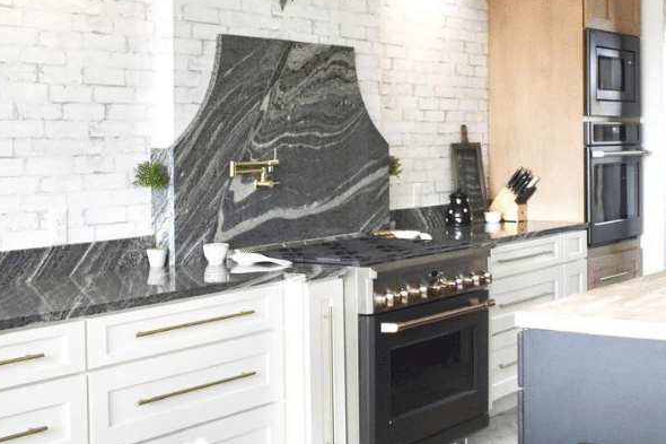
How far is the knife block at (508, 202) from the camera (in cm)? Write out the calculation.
Edge pixels: (489, 207), (527, 207)
Real size: about 22.8 cm
Size in pixels = 527 - 489 = 38 px
Focal length: about 1140 px
Depth = focal length * real size / size in pixels = 1140 * 22.8 / 38 = 684.0 cm
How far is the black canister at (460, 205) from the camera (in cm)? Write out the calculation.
Edge pixels: (458, 189), (458, 227)
Real size: about 21.5 cm
Size in pixels = 227 - 189 = 38 px
Depth = focal length * real size / size in pixels = 1140 * 21.5 / 38 = 645.0 cm
